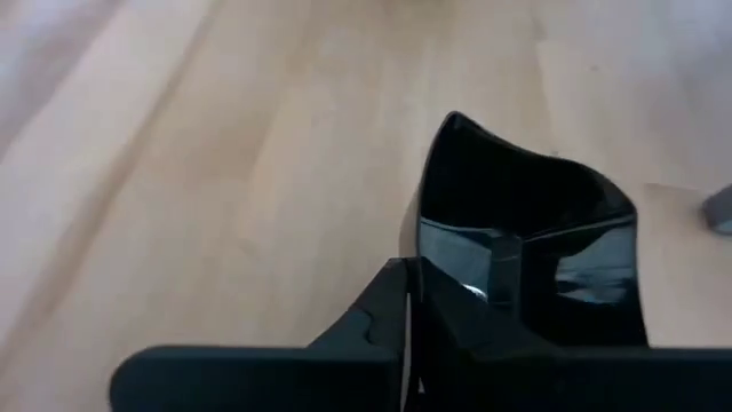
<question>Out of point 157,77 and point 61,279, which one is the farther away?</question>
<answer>point 157,77</answer>
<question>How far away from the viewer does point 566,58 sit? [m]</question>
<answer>0.241</answer>
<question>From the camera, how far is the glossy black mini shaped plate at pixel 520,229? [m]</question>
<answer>0.153</answer>
